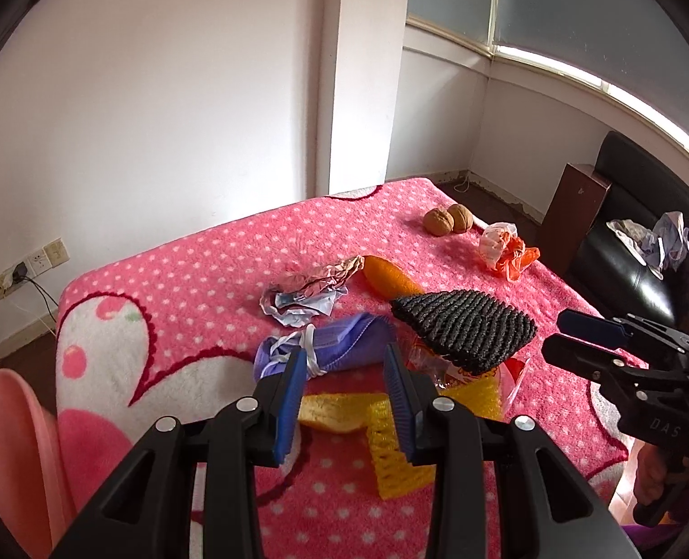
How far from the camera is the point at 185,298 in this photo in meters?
0.215

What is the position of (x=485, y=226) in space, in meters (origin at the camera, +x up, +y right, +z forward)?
(0.071, 0.187, 0.333)

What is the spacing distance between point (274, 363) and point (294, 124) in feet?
2.981

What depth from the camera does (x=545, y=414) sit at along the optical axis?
15.5cm

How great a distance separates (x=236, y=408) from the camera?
0.074 m

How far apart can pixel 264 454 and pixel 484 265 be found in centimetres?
29.0

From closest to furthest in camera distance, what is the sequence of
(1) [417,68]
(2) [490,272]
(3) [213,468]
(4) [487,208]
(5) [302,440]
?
(3) [213,468]
(5) [302,440]
(2) [490,272]
(1) [417,68]
(4) [487,208]

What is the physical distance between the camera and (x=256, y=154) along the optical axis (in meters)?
0.844

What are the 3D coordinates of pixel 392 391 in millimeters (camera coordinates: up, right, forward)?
(-43, 18, 100)

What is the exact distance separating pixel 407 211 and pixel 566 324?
9.58 inches

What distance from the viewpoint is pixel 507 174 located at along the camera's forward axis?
60.11 inches

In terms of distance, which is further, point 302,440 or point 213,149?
point 213,149

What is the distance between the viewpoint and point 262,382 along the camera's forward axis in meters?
0.094

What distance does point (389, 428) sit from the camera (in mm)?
126

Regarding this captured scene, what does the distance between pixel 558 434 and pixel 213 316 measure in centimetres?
29.1

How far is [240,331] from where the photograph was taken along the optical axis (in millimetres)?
200

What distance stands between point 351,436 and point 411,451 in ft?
0.320

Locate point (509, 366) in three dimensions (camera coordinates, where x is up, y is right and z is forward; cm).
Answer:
(-6.0, 11.3, 16.0)

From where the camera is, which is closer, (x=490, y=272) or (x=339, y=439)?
(x=339, y=439)

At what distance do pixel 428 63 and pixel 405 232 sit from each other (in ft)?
4.229

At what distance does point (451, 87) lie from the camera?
1.201 metres

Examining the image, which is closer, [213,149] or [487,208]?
[213,149]

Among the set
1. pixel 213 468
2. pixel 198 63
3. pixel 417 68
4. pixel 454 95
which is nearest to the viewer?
pixel 213 468
